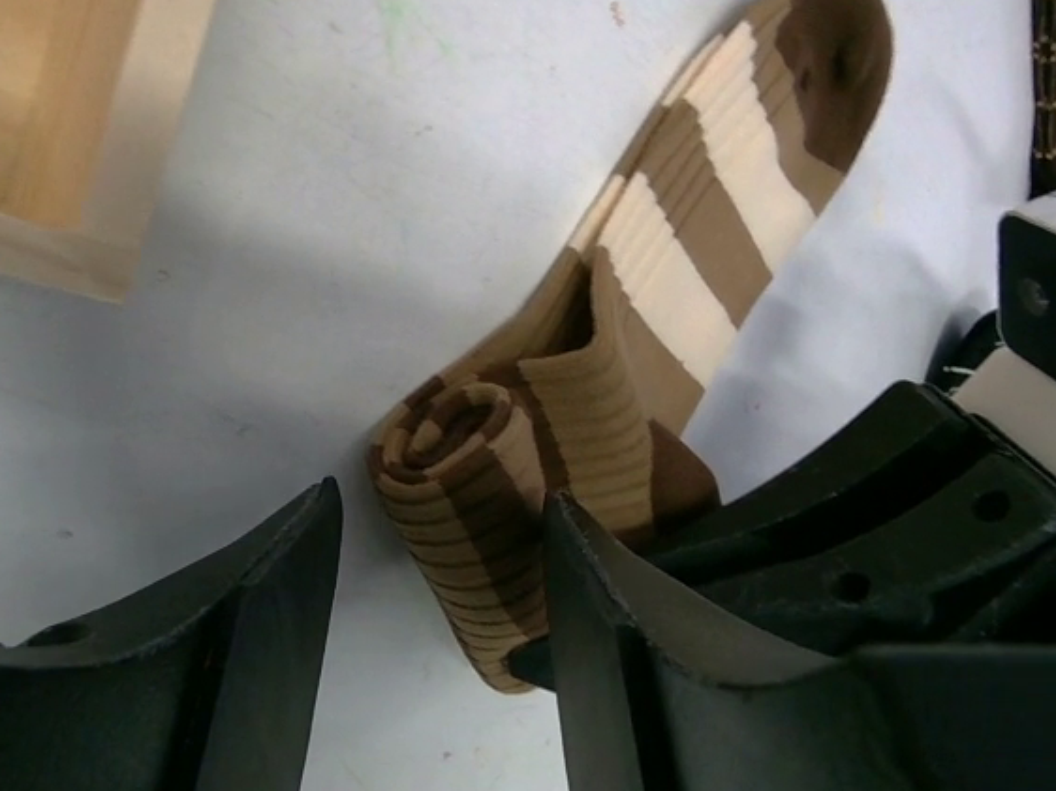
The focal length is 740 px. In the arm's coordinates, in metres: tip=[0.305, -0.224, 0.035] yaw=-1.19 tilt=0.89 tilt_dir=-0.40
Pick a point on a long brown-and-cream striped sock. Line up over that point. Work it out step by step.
Long brown-and-cream striped sock: at (577, 397)
Going straight down, the gripper lands at: (414, 491)
Gap right in the image ≈ 0.045 m
Gap up in the image ≈ 0.014 m
Image right, in the arm's axes = (cos(yaw), sin(yaw)) = (cos(-1.19), sin(-1.19)) = (0.372, -0.928)
Image up, in the arm's axes = (-sin(yaw), cos(yaw)) = (0.928, 0.372)
Move = gap right × image right + gap up × image up = 0.045 × (0.372, -0.928) + 0.014 × (0.928, 0.372) = (0.030, -0.037) m
Goal = tip + move = (0.305, -0.224) + (0.030, -0.037) = (0.335, -0.261) m
Distance to move = √(0.030² + (-0.037)²) = 0.048 m
Already lined up (within 0.02 m)? 0.048 ≥ 0.02, so no
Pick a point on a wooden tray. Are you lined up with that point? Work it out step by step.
Wooden tray: at (31, 81)
Going straight down, the gripper lands at: (414, 491)
Gap right in the image ≈ -0.059 m
Gap up in the image ≈ 0.075 m
Image right, in the arm's axes = (cos(yaw), sin(yaw)) = (cos(-1.19), sin(-1.19)) = (0.372, -0.928)
Image up, in the arm's axes = (-sin(yaw), cos(yaw)) = (0.928, 0.372)
Move = gap right × image right + gap up × image up = -0.059 × (0.372, -0.928) + 0.075 × (0.928, 0.372) = (0.048, 0.083) m
Goal = tip + move = (0.305, -0.224) + (0.048, 0.083) = (0.353, -0.141) m
Distance to move = √(0.048² + 0.083²) = 0.096 m
Lined up (within 0.02 m)? 0.096 ≥ 0.02, so no
